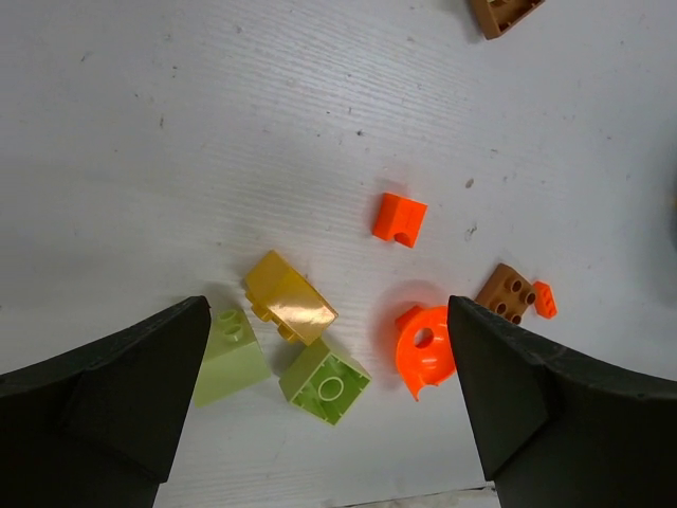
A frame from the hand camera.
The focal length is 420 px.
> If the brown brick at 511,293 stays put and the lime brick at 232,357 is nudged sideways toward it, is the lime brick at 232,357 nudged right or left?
right
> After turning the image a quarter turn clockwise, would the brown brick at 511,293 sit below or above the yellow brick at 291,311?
below
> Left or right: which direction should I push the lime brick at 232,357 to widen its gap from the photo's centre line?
left
